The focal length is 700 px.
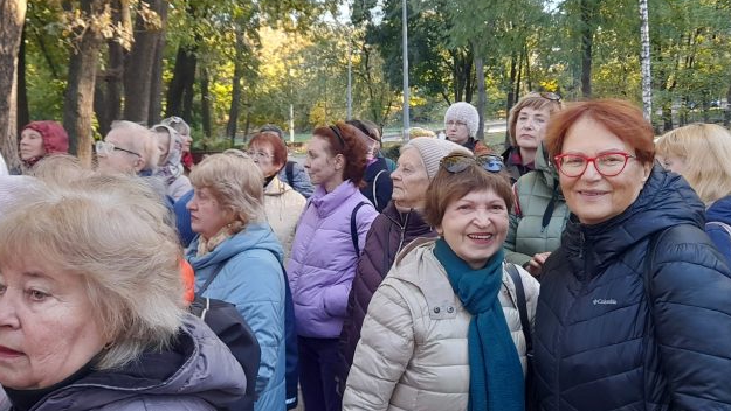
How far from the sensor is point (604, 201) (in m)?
1.96

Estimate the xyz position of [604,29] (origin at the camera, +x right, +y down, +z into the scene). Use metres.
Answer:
(6.07, -4.49, 18.17)

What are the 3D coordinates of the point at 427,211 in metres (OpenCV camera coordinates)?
(0.21, 0.02, 2.46)

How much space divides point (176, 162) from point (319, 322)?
251 cm

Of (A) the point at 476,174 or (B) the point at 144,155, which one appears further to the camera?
(B) the point at 144,155

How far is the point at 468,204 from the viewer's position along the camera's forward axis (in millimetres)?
2323

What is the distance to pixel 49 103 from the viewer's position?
18.0 meters

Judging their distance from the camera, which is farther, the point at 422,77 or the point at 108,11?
the point at 422,77

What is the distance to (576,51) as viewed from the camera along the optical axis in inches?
721

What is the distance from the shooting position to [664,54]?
109 ft

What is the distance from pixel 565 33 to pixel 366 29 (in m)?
21.2

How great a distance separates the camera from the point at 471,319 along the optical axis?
7.31 ft

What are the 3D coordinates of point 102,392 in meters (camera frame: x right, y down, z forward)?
(-0.48, 0.34, 1.24)

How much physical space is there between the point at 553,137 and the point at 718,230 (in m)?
1.01

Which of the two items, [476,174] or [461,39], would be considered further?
[461,39]

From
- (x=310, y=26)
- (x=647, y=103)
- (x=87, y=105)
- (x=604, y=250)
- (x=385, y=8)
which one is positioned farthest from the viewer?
(x=385, y=8)

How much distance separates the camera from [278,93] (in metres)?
47.3

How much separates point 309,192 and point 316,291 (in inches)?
123

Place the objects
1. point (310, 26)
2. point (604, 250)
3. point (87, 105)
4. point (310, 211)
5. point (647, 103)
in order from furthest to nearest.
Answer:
point (647, 103) → point (310, 26) → point (87, 105) → point (310, 211) → point (604, 250)

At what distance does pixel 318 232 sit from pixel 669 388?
2.33m

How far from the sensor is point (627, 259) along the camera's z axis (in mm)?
1900

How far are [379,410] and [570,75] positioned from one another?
36.2 meters

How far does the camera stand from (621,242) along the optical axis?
1896mm
